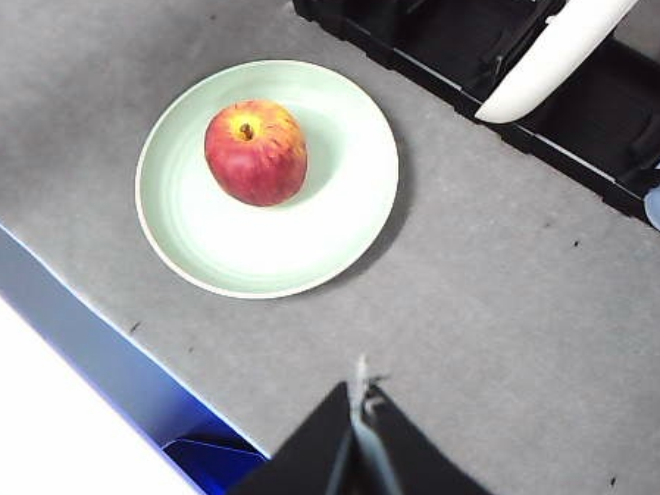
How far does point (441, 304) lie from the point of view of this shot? 471 mm
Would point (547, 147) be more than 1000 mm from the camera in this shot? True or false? false
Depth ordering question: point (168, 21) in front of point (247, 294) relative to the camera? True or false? false
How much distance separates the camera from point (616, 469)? 418 mm
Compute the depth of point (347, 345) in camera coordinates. 469 mm
